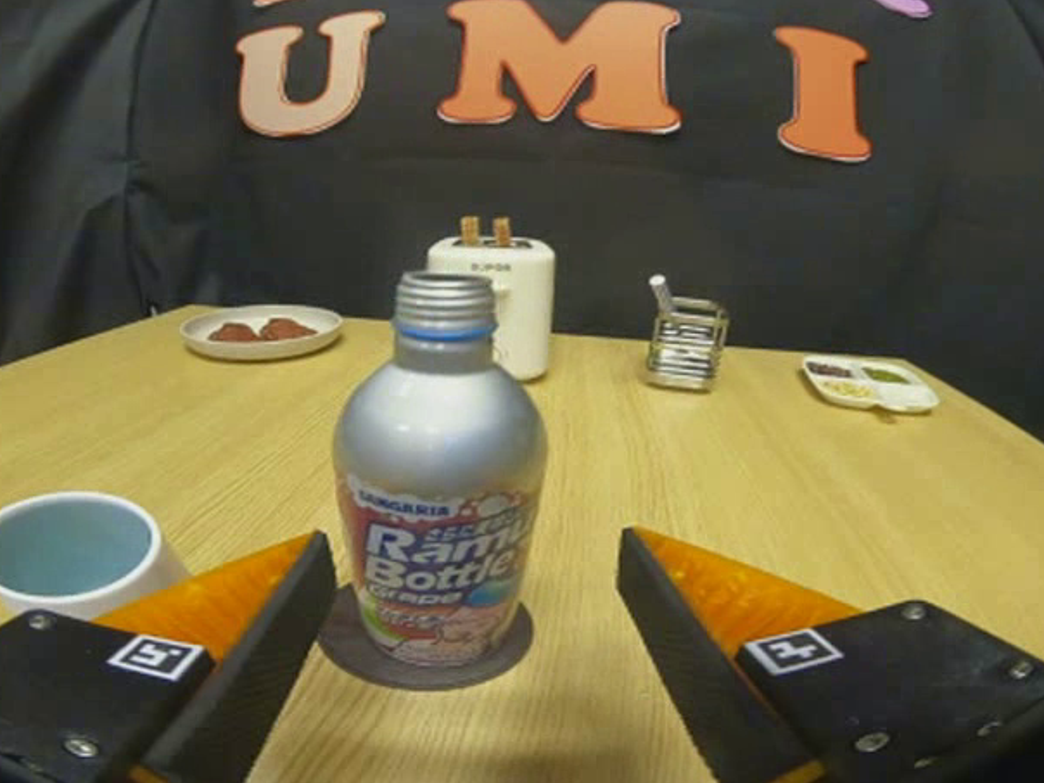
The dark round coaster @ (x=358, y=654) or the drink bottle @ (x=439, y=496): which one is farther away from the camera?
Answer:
the dark round coaster
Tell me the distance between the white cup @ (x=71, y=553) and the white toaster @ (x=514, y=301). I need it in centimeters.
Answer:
47 centimeters
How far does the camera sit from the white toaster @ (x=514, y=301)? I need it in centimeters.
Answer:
56 centimeters
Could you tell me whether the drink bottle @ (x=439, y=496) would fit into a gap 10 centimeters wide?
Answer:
yes
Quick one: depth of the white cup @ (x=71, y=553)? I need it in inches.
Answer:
6 inches
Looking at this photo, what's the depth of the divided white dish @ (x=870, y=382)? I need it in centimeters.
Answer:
50 centimeters
